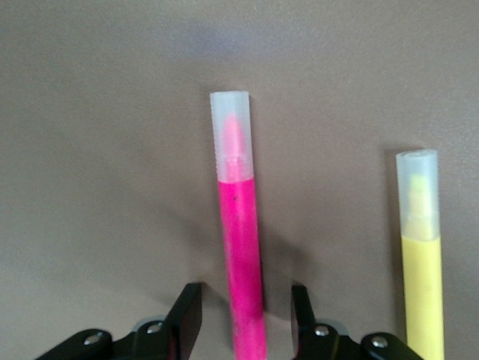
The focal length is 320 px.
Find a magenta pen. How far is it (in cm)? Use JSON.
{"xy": [230, 113], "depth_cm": 12.8}
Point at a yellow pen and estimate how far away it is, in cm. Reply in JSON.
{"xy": [415, 165], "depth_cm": 12.7}
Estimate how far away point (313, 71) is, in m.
0.128
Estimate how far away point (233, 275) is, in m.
0.142
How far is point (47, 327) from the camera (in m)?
0.171
